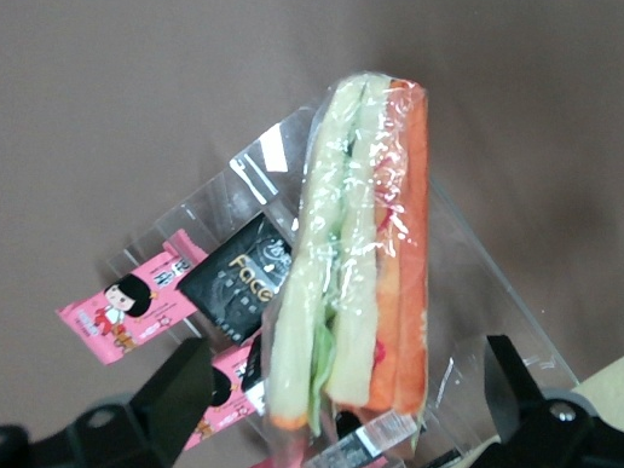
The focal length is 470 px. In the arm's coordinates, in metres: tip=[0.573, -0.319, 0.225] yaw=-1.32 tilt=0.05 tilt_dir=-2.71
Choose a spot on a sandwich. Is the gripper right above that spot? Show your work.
Sandwich: pixel (351, 266)
Going straight down, the gripper lands at: (352, 340)
Gap right in the picture ≈ 0.000 m
Gap up in the picture ≈ 0.024 m
Picture right, in the arm's axes = (cos(yaw), sin(yaw)) = (cos(-1.32), sin(-1.32)) = (0.248, -0.969)
Picture up, in the arm's axes = (-sin(yaw), cos(yaw)) = (0.969, 0.248)
Move = gap right × picture right + gap up × picture up = 0.000 × (0.248, -0.969) + 0.024 × (0.969, 0.248) = (0.023, 0.006) m
New position = tip + move = (0.573, -0.319) + (0.023, 0.006) = (0.596, -0.313) m
Length of the move = √(0.023² + 0.006²) = 0.024 m
Lined up (within 0.02 m)? 0.024 ≥ 0.02, so no
